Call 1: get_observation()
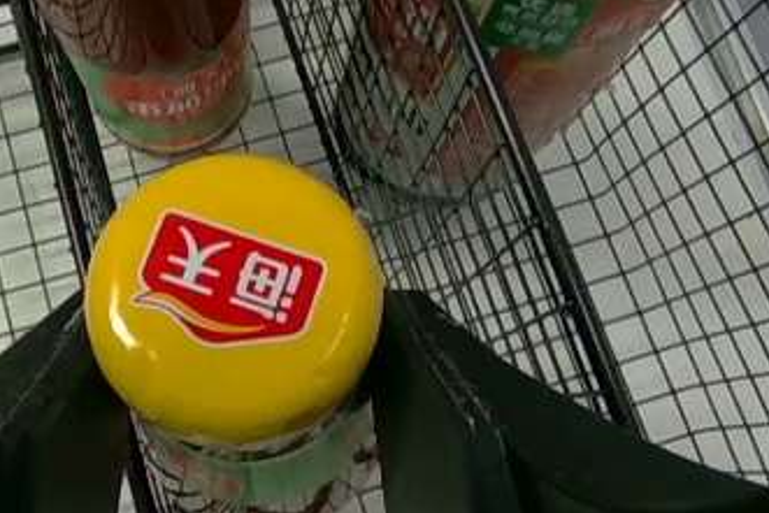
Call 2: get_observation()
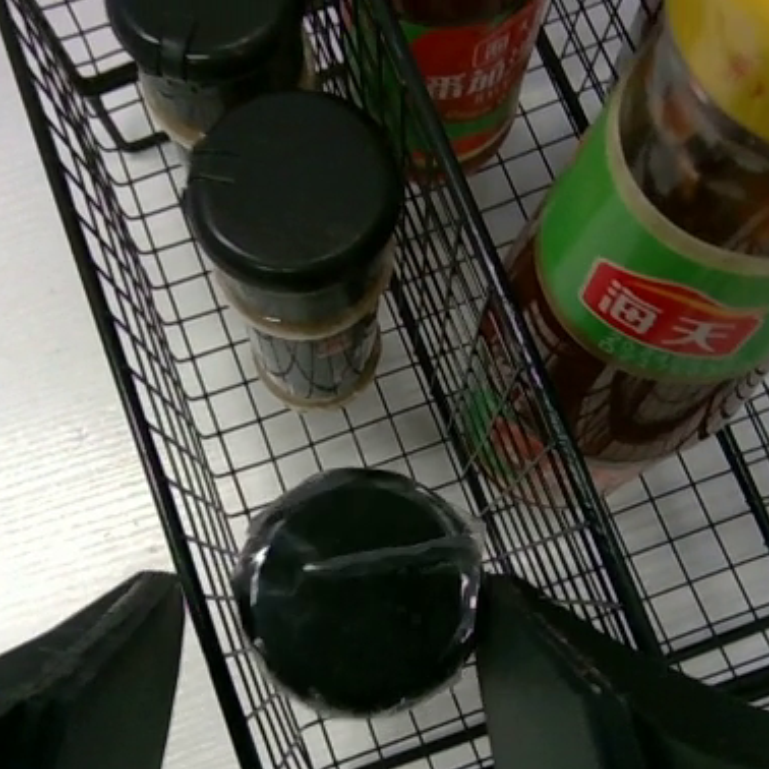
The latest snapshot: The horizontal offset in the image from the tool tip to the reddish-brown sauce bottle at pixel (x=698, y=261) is 4 cm right.
